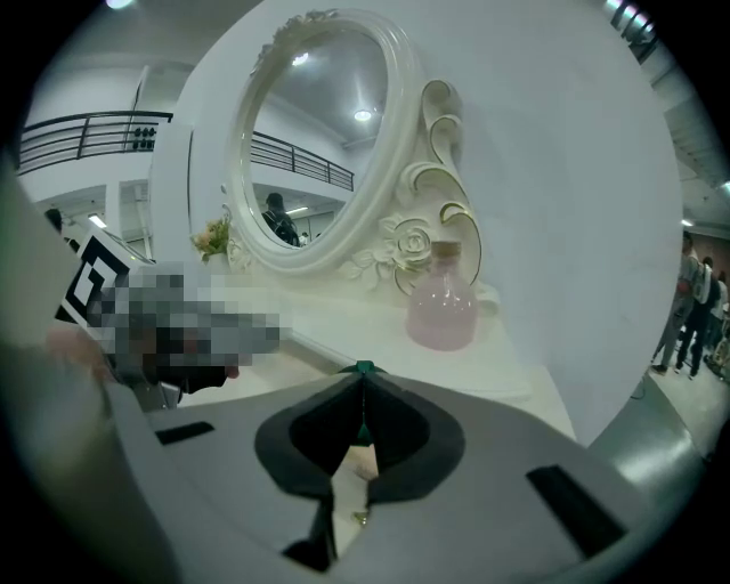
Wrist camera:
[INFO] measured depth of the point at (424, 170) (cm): 17.7
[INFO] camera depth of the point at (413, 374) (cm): 13.2
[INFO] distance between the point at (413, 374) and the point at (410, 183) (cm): 21.3
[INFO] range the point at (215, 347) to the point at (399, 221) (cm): 23.8
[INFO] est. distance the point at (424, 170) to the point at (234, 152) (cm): 54.3
